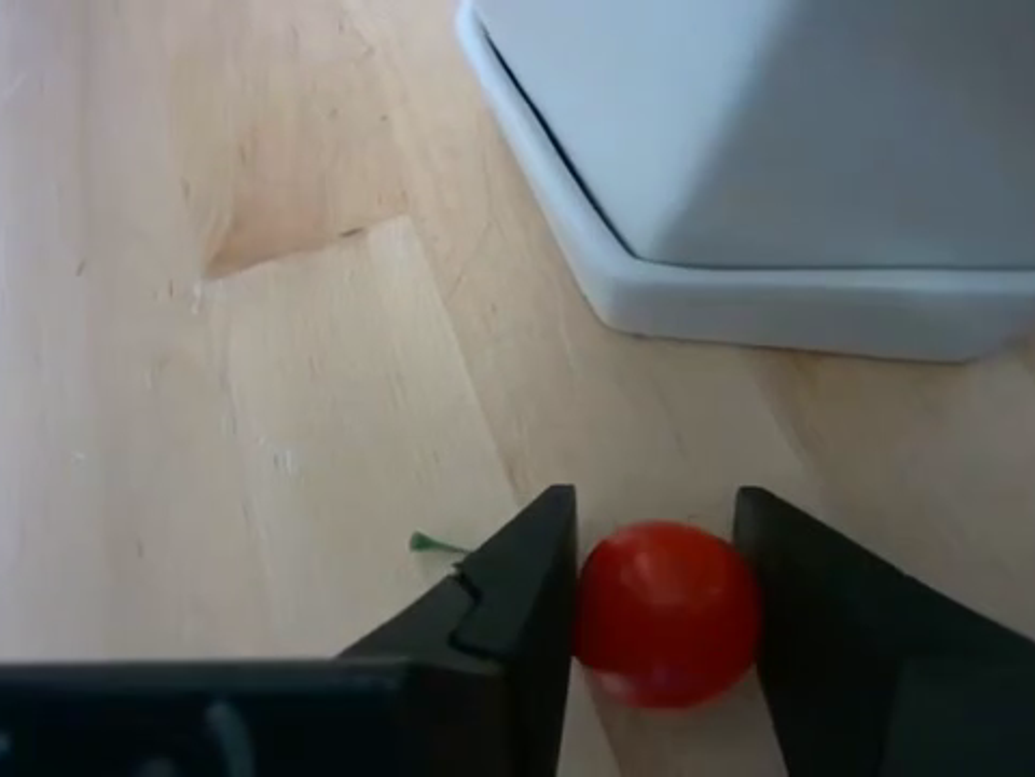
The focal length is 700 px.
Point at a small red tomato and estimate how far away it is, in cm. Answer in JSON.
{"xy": [665, 616], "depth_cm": 8.8}
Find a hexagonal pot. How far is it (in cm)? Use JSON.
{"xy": [867, 175], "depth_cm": 8.6}
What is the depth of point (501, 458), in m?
0.121
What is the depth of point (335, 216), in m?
0.146
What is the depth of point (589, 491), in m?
0.118
